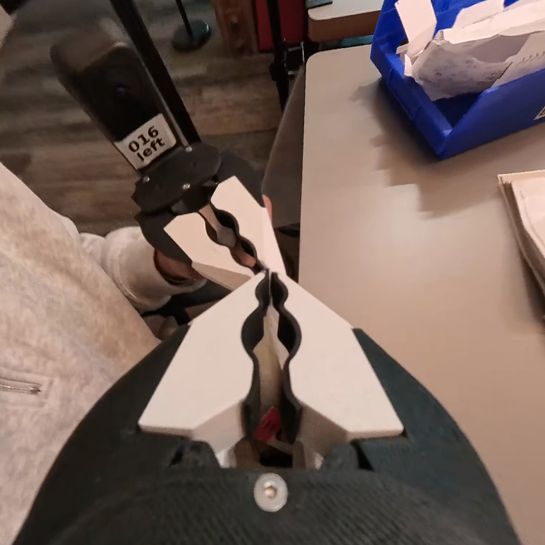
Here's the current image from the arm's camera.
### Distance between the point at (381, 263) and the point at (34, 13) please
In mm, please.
The distance is about 3367 mm.

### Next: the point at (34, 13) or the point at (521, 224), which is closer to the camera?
The point at (521, 224) sits closer.

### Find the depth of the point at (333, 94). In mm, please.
474 mm or so.

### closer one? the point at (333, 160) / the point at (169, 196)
The point at (169, 196) is nearer.

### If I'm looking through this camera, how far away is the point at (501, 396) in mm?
Maybe 273 mm.

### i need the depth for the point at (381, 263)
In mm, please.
It's 350 mm away.

